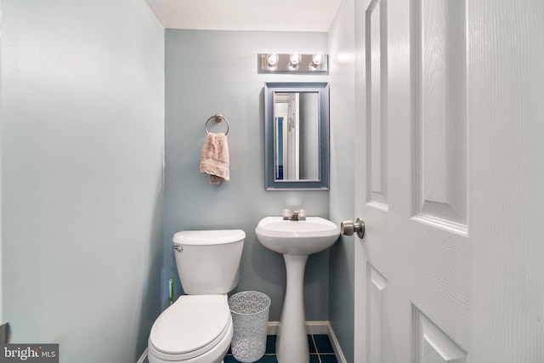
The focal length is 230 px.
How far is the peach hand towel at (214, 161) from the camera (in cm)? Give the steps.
Edges: (214, 132), (214, 183)
True size ≈ 34.7 cm
Size in the image = 183 - 132 = 51 px
Depth = focal length · true size / size in the image = 230 · 34.7 / 51 = 156.5 cm
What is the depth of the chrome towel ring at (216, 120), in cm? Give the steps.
Edges: (204, 125), (229, 125)
True size ≈ 18.2 cm
Size in the image = 229 - 204 = 25 px
Depth = focal length · true size / size in the image = 230 · 18.2 / 25 = 167.4 cm
